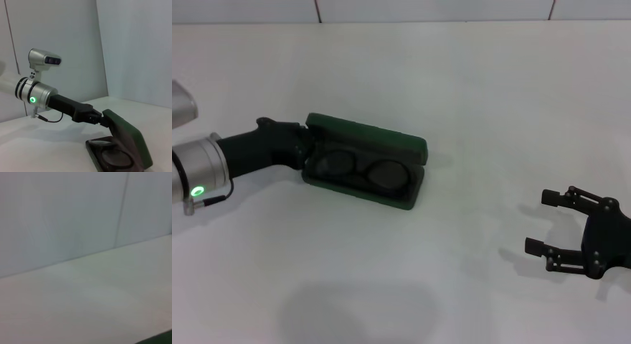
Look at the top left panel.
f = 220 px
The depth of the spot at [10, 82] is 50.5 cm.
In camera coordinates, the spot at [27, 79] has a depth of 51.5 cm.
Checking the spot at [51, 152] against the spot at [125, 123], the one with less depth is the spot at [125, 123].
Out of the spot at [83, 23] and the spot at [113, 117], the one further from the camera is the spot at [83, 23].
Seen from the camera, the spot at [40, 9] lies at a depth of 84.0 cm.
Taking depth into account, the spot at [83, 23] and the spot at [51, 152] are 60.8 cm apart.
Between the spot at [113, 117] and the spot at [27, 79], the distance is 22.0 cm.
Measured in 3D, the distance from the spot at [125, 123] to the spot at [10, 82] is 27.9 cm.
